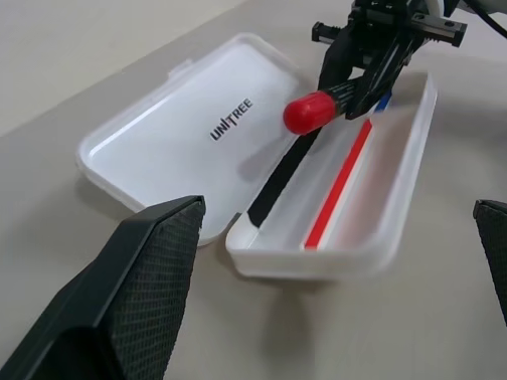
**Question:** Please tell me the depth of the red cap as seen from the camera.
A) 10 centimetres
B) 41 centimetres
C) 20 centimetres
D) 5 centimetres
**Answer:** C

